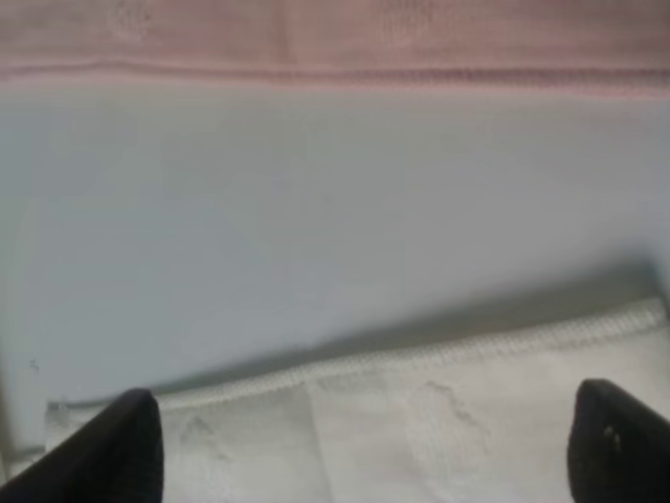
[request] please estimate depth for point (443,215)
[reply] 20.0 centimetres
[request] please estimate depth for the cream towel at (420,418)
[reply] 21.0 centimetres
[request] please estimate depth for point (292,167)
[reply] 21.1 centimetres
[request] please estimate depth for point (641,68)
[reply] 17.4 centimetres
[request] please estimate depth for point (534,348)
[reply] 19.6 centimetres
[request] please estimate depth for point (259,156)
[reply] 21.4 centimetres
